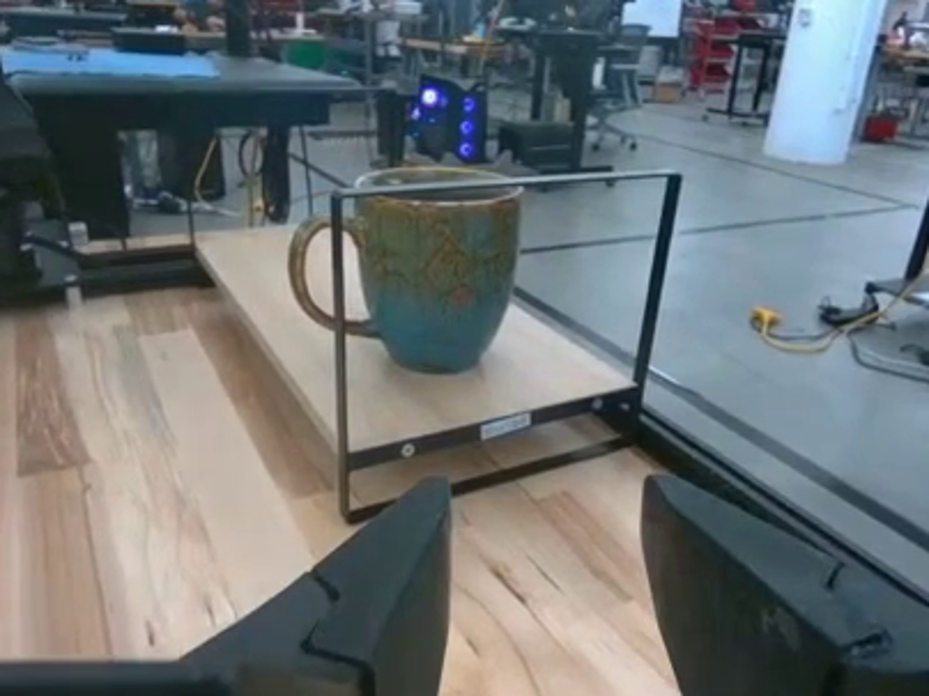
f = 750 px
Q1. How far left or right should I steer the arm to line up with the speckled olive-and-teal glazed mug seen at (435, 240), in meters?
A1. left by 0.034 m

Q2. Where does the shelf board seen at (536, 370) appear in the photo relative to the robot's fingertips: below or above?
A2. above

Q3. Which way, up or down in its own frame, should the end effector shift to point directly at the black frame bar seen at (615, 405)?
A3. down

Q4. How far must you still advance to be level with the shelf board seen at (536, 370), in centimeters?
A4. 37.1 cm

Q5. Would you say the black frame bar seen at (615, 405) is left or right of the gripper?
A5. right

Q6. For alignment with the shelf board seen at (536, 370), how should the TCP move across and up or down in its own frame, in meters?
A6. right by 0.029 m; down by 0.117 m

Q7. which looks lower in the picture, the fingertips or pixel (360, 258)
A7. the fingertips

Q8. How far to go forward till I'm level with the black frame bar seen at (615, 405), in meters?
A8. 0.352 m

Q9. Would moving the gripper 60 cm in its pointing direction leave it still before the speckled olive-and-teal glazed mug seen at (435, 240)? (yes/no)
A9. no

